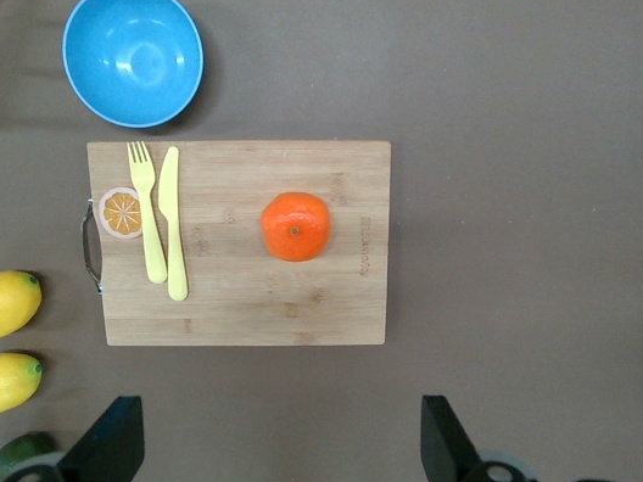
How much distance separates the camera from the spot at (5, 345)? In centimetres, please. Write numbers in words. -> fifty-five centimetres
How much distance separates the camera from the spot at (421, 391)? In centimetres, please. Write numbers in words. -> fifty-nine centimetres
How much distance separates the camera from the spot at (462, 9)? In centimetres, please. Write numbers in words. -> forty-nine centimetres
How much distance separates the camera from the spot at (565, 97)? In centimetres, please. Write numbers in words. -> fifty-two centimetres
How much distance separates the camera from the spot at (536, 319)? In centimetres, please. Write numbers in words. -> fifty-seven centimetres
